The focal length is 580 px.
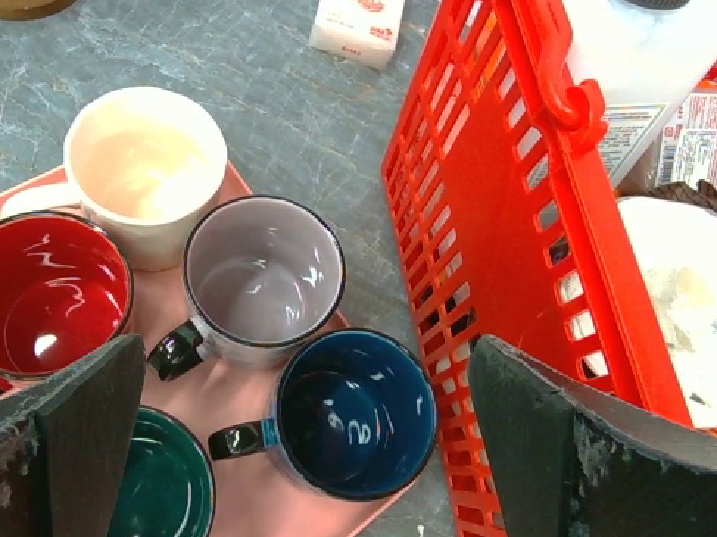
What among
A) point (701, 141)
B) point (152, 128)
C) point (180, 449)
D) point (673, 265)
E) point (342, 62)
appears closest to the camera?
point (673, 265)

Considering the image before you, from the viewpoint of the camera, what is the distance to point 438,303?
0.359 m

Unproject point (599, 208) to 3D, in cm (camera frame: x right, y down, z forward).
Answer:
(8.0, -2.0, 19.9)

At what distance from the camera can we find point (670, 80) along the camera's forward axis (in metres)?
0.245

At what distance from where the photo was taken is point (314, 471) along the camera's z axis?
1.177ft

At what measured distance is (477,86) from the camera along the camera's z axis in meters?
0.287

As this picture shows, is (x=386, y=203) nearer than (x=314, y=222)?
No

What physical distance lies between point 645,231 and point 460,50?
0.420ft

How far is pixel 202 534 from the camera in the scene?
257mm

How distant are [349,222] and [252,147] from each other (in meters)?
0.094

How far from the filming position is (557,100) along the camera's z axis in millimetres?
201

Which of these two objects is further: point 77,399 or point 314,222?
point 314,222

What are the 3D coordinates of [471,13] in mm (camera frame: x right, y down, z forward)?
(58, -131, 303)

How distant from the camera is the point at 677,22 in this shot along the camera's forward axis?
226 millimetres

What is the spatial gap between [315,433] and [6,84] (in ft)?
1.087

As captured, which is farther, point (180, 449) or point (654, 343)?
point (180, 449)

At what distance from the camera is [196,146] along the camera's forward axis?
0.342 metres

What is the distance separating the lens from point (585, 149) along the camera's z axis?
20.2 centimetres

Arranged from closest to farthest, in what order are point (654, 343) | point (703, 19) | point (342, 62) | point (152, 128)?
point (654, 343) → point (703, 19) → point (152, 128) → point (342, 62)

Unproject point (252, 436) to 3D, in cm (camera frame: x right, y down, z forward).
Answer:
(-5.4, 8.5, 28.7)

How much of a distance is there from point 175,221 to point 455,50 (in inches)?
6.77

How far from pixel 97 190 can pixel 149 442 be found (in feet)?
0.494

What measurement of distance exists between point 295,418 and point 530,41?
25.5 centimetres
